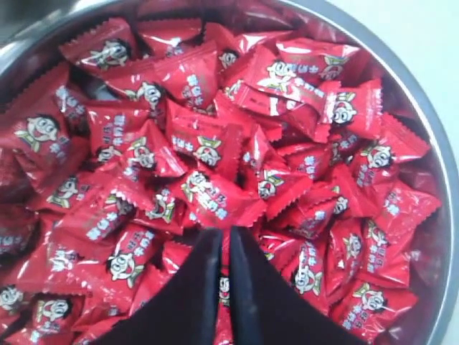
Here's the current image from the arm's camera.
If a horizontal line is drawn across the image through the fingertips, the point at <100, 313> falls below it.
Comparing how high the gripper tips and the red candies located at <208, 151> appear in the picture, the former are lower.
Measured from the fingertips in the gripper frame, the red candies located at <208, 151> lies 1 cm to the left, 2 cm up and 5 cm forward.
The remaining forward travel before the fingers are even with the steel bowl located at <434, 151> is 5 cm.
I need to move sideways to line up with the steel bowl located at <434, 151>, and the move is 10 cm to the right.
